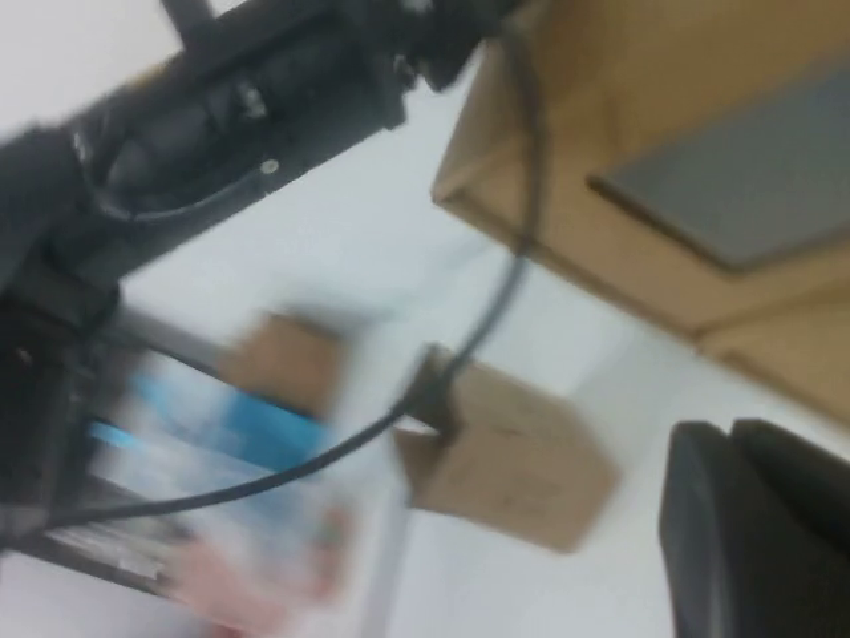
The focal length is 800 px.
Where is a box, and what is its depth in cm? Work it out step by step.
Pixel: (502, 459)
Opposite edges: (415, 419), (602, 507)
Apparent size = sqrt((602 - 415)^2 + (507 - 419)^2) = 207 px
Real size ≈ 16.5 cm
Depth = focal length * real size / apparent size = 800 * 16.5 / 207 = 63.8 cm
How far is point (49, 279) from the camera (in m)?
0.30
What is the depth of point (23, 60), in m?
0.99
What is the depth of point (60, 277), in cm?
29.9
